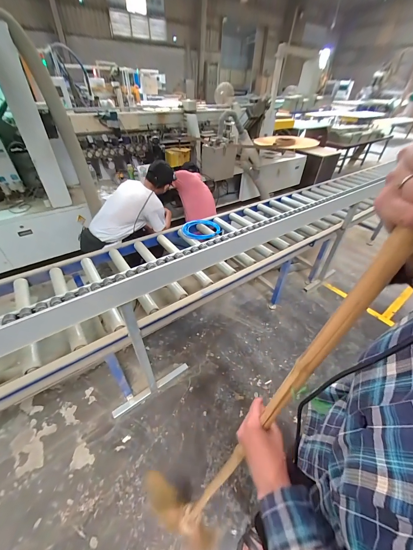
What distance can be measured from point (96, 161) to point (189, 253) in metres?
2.192

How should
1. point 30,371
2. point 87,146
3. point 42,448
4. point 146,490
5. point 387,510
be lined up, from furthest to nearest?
point 87,146, point 42,448, point 146,490, point 30,371, point 387,510

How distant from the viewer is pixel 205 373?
144.6 cm

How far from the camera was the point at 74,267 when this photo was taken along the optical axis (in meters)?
1.335

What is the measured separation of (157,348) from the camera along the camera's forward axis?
5.189ft

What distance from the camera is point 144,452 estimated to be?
113.6 centimetres

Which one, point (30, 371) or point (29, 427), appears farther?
point (29, 427)

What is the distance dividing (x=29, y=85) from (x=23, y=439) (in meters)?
2.346

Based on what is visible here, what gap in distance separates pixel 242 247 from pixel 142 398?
3.435ft

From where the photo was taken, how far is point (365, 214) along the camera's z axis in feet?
6.877

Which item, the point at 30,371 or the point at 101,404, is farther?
the point at 101,404

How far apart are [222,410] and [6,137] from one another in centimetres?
283.0

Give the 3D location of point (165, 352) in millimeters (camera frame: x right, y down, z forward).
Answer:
(-293, 549, 1563)

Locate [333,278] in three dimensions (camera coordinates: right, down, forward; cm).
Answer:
(131.6, 3.9, 227.6)

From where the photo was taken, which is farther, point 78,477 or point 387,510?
point 78,477

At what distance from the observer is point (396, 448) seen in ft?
0.581

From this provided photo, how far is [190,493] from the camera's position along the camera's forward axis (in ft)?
3.407

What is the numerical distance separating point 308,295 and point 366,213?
0.973 metres

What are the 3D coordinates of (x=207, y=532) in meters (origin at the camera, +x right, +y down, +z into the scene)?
(0.005, 1.102, 0.942)

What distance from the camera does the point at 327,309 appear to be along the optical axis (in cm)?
187.4

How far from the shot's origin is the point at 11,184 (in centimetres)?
195.1

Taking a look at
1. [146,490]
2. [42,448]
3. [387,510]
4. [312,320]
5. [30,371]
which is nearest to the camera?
[387,510]

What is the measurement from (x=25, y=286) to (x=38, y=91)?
5.137 ft
